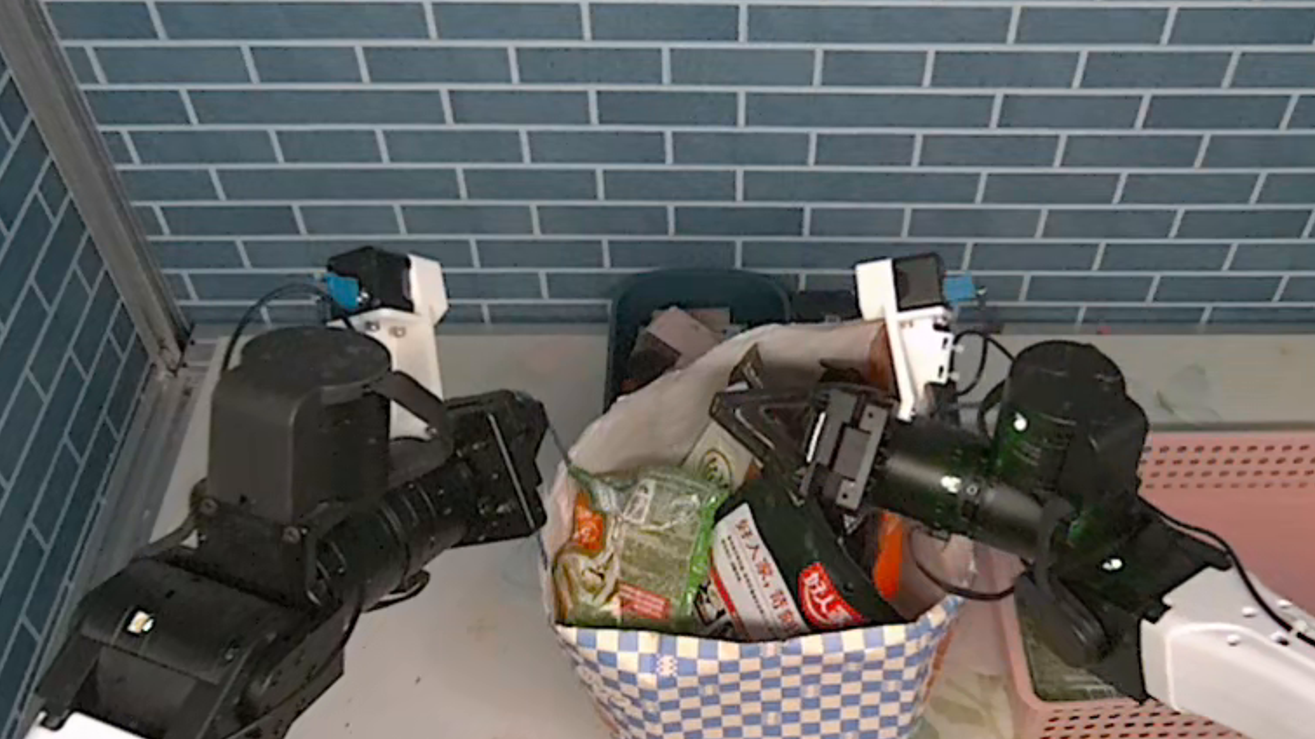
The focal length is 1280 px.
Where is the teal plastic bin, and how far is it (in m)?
(692, 286), 1.209 m
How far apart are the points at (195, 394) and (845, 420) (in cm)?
77.2
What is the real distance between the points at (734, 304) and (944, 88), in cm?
28.4
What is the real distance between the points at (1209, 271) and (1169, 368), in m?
0.102
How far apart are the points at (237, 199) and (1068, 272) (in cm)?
77.4
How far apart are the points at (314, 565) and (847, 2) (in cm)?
69.7
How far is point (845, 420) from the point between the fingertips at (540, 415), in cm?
16.5
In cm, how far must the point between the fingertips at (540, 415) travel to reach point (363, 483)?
19.4
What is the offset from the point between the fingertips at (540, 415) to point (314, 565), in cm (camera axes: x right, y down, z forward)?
-5.7, 6.2, -20.3
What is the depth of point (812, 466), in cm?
68.1
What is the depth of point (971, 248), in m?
1.206
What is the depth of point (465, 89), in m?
1.077
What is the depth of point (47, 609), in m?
1.080
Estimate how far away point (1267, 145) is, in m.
1.114
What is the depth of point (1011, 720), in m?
0.981
